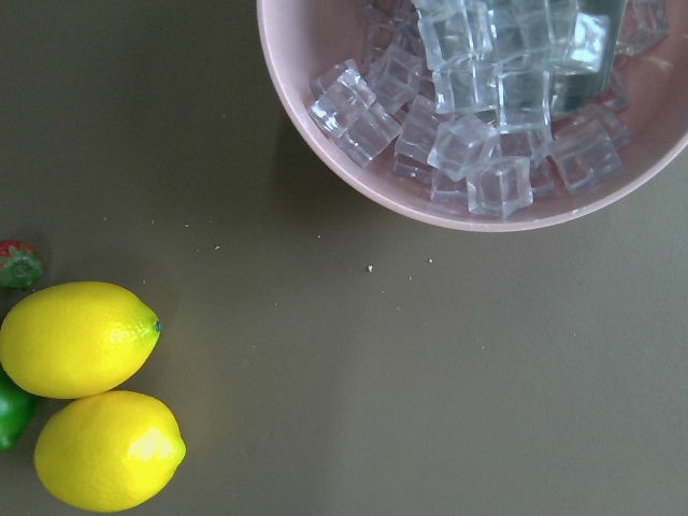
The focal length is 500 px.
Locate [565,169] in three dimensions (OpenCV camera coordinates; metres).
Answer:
(0.100, -0.040, 0.226)

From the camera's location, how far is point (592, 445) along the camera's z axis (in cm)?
30.3

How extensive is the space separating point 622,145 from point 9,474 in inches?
16.90

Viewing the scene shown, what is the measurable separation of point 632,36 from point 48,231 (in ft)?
1.181

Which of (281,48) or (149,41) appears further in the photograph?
(149,41)

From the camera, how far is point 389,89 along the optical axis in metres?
0.251

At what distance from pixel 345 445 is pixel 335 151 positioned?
19.1 centimetres

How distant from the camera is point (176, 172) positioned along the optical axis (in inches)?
12.64

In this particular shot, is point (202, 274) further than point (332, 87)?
Yes

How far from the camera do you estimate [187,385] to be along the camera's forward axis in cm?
32.7

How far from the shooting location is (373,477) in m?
0.318

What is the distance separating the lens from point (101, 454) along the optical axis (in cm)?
26.9

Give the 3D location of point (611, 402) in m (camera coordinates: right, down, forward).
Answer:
(0.161, 0.089, 0.301)

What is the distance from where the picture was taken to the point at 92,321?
278mm

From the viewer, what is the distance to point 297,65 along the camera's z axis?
243 millimetres

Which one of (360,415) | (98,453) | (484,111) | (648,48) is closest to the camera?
(484,111)

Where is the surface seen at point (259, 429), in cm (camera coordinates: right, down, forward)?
(-5.6, 11.3, 32.4)

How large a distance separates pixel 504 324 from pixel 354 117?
15.7cm

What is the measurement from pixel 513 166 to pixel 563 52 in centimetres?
5.0

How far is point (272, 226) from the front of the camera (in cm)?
31.6

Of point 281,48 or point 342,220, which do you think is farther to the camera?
point 342,220

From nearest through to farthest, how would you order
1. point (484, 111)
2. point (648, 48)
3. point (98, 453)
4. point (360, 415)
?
1. point (484, 111)
2. point (648, 48)
3. point (98, 453)
4. point (360, 415)

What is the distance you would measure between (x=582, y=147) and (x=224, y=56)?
21.9 centimetres
